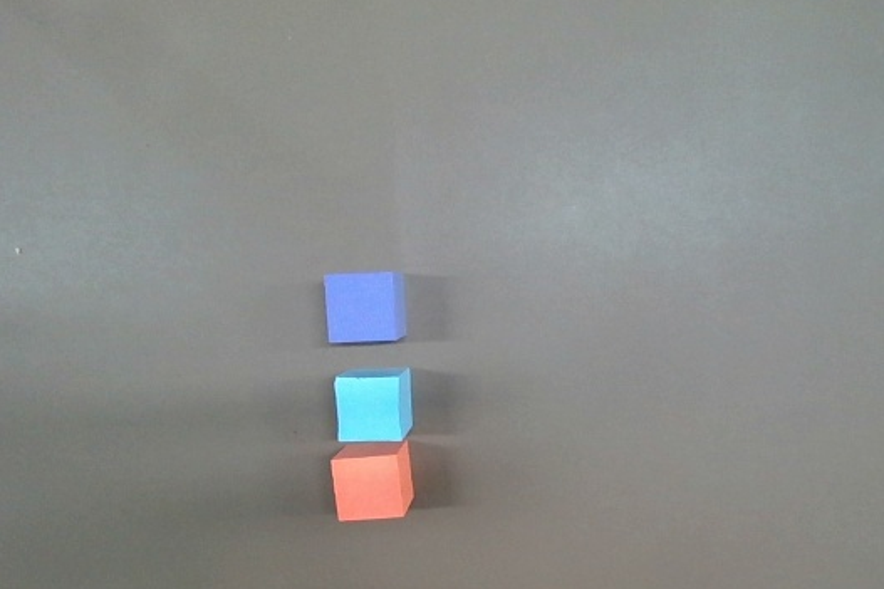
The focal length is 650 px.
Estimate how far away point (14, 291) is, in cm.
63.0
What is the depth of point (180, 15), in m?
0.585
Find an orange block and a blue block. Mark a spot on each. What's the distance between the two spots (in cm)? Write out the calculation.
Orange block: pixel (371, 474), depth ≈ 60.0 cm
Blue block: pixel (364, 302), depth ≈ 57.0 cm
Gap in the image plane ≈ 15.4 cm
Depth gap = 60.0 − 57.0 = 3.0 cm
Distance = √(gap in the image plane² + depth gap²) = √(15.4² + 3.0²) = 15.7 cm
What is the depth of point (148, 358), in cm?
64.2
